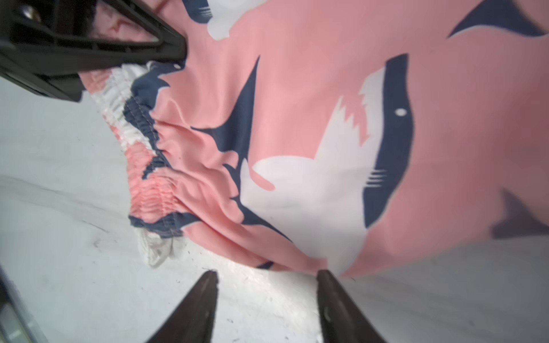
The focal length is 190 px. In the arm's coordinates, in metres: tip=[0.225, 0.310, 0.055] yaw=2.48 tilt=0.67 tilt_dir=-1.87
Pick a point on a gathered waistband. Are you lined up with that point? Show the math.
Gathered waistband: pixel (143, 166)
Spot straight below the gripper: (280, 267)
Gap right in the image ≈ -0.092 m
Gap up in the image ≈ 0.059 m
Image right, in the arm's axes = (cos(yaw), sin(yaw)) = (cos(2.48), sin(2.48)) = (-0.789, 0.614)
Image up, in the arm's axes = (-sin(yaw), cos(yaw)) = (-0.614, -0.789)
Move = gap right × image right + gap up × image up = -0.092 × (-0.789, 0.614) + 0.059 × (-0.614, -0.789) = (0.036, -0.103) m
Target = tip + move = (0.225, 0.310) + (0.036, -0.103) = (0.261, 0.207) m
Length of the move = √(0.036² + (-0.103)²) = 0.109 m
Lined up (within 0.02 m)? 0.109 ≥ 0.02, so no
